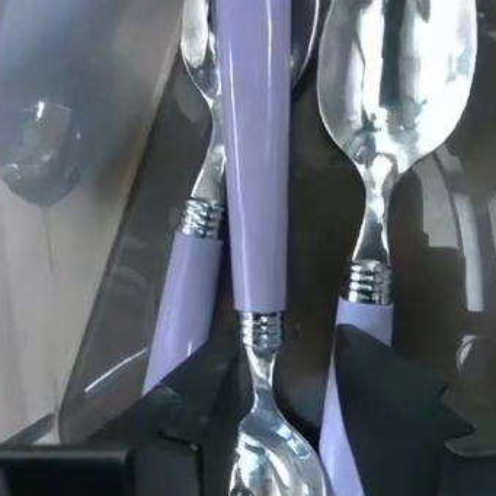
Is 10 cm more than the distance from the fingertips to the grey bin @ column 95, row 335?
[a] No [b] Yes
[b]
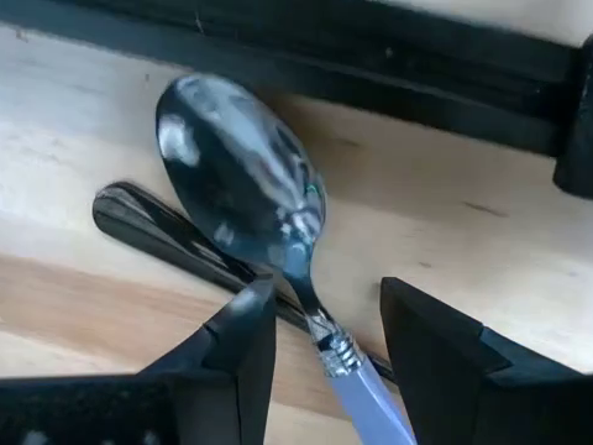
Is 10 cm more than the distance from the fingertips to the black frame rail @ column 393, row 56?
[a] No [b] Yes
[b]
